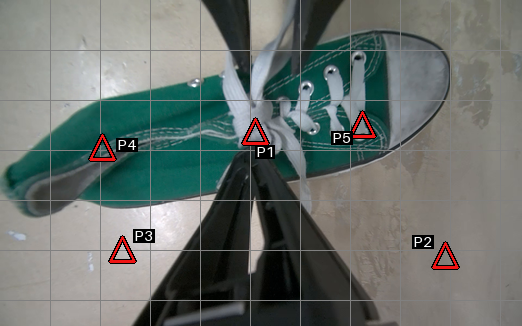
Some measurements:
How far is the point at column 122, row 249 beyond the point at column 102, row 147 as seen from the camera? 5.6 centimeters
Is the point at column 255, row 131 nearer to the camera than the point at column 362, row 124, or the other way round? The point at column 255, row 131
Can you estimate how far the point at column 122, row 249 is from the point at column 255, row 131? 14.6 centimeters
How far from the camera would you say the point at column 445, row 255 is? 20.1 centimeters
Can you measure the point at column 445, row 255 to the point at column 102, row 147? 31.4 centimeters
